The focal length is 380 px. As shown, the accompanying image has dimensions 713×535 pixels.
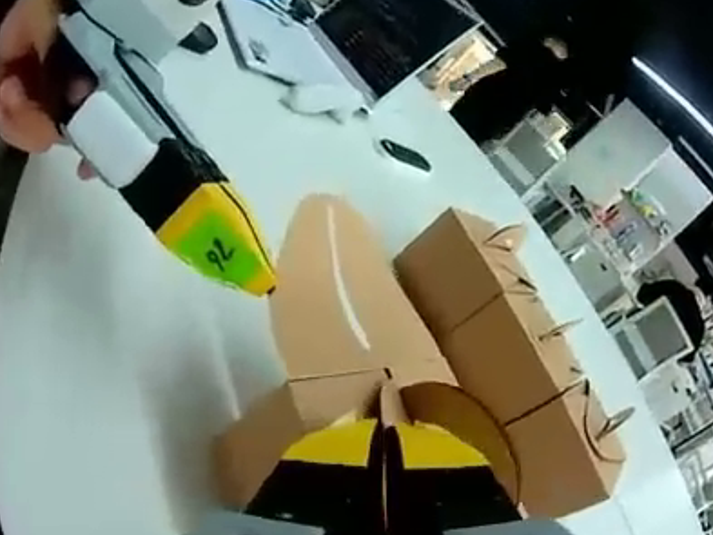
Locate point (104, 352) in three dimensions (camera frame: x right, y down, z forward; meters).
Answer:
(-0.124, 0.043, 0.155)

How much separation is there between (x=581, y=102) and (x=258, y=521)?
5.728m

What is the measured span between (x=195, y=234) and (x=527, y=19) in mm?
5380

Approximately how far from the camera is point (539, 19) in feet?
12.199

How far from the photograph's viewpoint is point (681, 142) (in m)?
3.428

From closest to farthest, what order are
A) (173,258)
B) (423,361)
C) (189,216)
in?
(189,216), (423,361), (173,258)

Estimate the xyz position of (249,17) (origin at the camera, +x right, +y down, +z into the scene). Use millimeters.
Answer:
(-204, -450, 568)

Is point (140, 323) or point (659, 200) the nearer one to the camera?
point (140, 323)

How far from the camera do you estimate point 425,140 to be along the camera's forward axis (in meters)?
0.773

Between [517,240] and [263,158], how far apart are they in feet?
0.849

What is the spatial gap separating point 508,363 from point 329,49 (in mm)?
668

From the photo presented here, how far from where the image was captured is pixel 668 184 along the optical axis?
9.472ft

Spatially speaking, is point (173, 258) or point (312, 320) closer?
point (312, 320)

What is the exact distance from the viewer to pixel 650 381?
2.189m

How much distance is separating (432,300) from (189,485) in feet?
0.852

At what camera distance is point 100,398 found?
14.0cm

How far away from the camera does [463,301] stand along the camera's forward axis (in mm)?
323

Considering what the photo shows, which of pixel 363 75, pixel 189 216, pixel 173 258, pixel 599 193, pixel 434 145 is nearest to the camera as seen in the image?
pixel 189 216

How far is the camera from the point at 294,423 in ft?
0.401

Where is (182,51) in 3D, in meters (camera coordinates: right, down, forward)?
(-0.214, -0.252, 0.369)

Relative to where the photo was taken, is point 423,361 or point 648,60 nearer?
point 423,361

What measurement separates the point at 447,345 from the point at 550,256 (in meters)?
0.740

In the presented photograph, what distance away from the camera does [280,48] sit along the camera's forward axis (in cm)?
54.1
